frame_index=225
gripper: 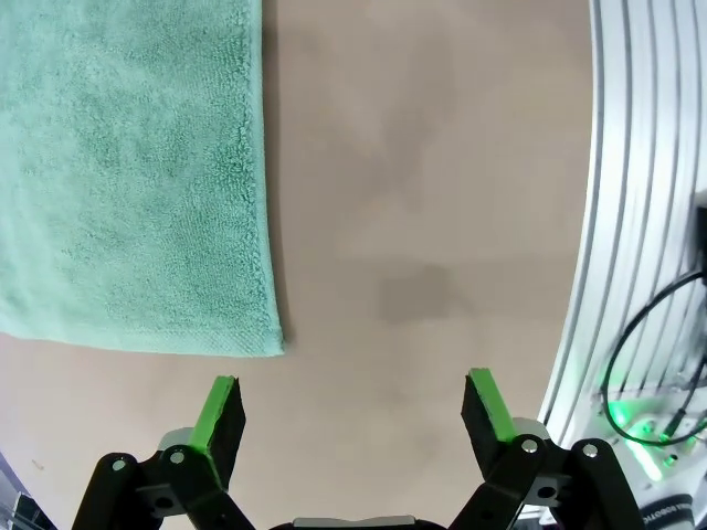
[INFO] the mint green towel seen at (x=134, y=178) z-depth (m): 0.185
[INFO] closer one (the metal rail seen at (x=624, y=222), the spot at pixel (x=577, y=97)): spot at pixel (x=577, y=97)
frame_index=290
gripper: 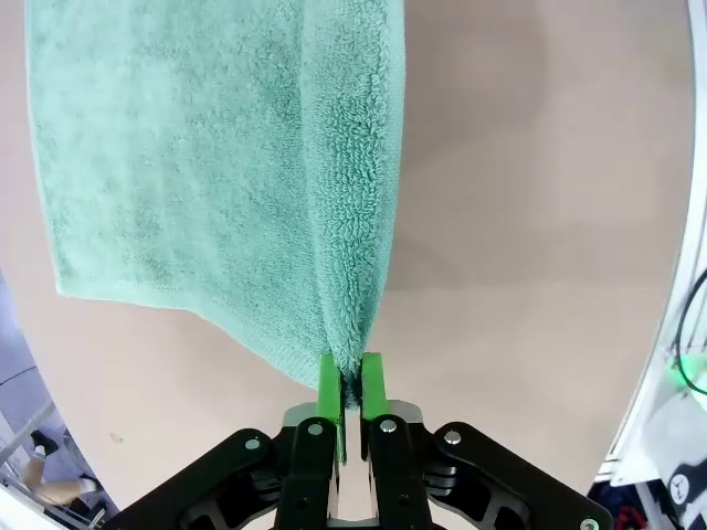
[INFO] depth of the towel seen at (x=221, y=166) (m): 0.222
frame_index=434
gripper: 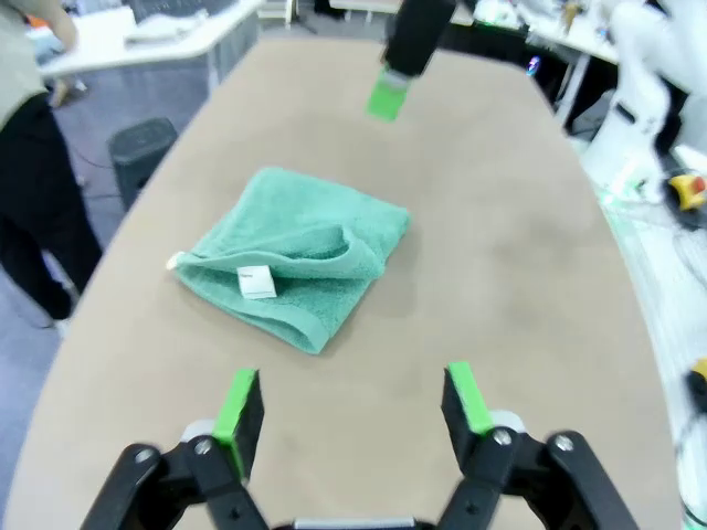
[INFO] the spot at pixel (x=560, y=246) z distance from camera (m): 0.423
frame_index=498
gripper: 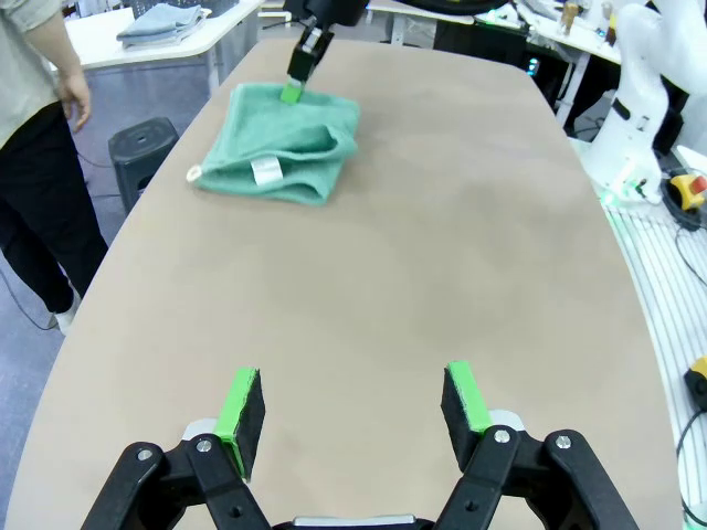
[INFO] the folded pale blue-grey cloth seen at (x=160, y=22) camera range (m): 0.742
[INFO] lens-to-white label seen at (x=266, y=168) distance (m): 0.429
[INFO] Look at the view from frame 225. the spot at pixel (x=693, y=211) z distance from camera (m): 0.286
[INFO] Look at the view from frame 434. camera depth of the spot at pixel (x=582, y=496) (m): 0.072
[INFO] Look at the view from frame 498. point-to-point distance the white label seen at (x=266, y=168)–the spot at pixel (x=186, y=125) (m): 2.057
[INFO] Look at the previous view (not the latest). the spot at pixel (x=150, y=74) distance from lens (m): 2.583
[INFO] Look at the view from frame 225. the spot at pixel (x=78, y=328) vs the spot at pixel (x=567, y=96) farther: spot at pixel (x=78, y=328)
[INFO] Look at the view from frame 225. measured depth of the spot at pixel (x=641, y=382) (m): 0.364
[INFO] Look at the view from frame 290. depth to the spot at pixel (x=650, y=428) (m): 0.388
